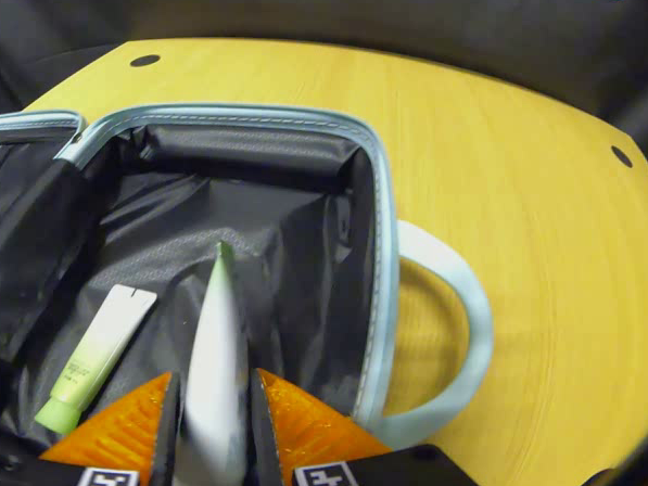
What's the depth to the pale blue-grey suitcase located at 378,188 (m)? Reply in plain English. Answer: 0.217 m from the camera.
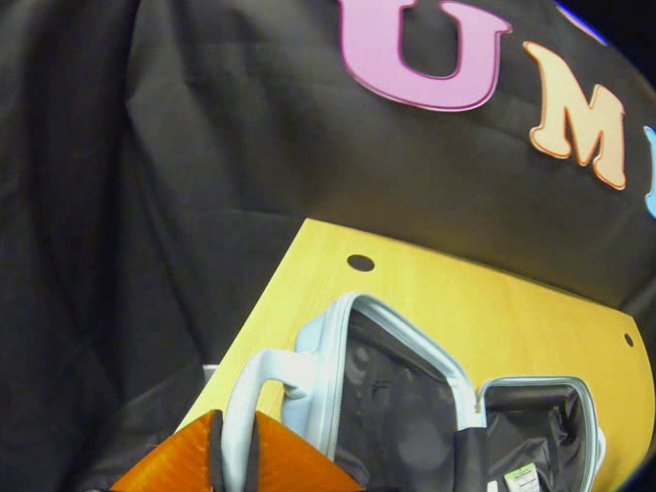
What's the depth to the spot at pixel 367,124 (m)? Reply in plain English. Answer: 0.565 m from the camera.
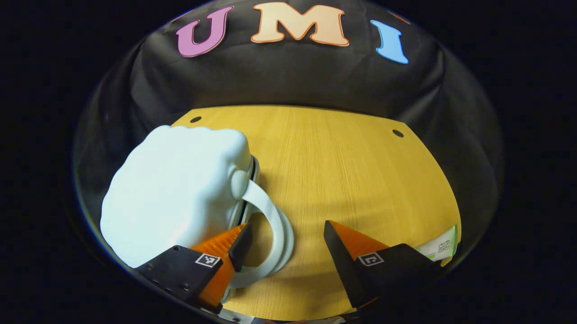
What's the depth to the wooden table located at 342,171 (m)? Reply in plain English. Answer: 0.318 m from the camera.
